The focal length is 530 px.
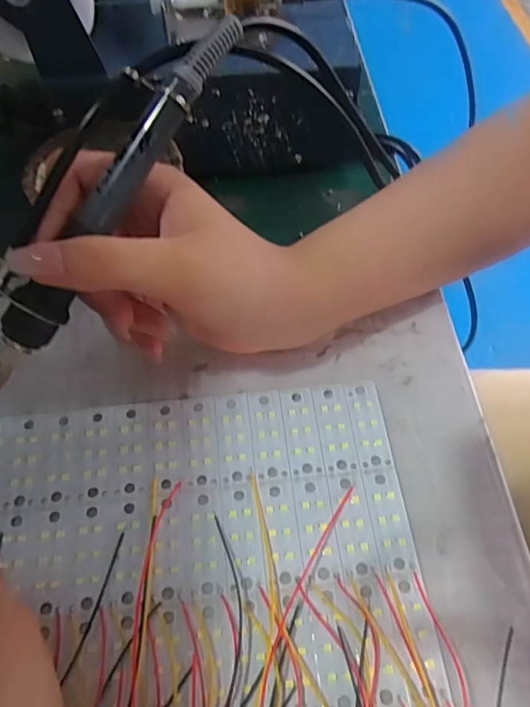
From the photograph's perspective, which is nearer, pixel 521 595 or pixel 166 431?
pixel 521 595

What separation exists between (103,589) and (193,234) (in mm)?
148

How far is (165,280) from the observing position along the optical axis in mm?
207

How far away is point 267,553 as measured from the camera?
0.222 metres

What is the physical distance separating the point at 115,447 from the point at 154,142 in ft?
0.436

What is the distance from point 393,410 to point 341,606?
0.094 metres

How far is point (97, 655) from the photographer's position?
0.201 m

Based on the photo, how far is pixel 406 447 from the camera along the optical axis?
0.248 m

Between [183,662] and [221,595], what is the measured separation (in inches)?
1.07

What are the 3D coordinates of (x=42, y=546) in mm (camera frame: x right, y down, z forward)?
(-93, 82, 224)

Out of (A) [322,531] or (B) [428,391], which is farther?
(B) [428,391]

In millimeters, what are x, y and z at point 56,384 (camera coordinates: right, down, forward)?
(-104, 16, 271)

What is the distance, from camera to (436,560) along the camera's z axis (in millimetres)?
218

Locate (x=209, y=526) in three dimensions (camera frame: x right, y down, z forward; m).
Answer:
(-0.023, 0.076, 0.228)

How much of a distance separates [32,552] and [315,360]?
6.15 inches

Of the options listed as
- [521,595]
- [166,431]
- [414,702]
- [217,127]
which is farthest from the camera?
[217,127]

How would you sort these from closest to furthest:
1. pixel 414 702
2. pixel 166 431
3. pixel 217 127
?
pixel 414 702 < pixel 166 431 < pixel 217 127

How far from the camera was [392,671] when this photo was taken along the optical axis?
19.7 centimetres

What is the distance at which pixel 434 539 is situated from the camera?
22.3 centimetres

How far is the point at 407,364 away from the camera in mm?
274

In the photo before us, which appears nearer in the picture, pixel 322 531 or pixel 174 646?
pixel 174 646

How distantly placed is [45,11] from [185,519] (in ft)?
0.831

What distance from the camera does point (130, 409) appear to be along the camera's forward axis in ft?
0.850
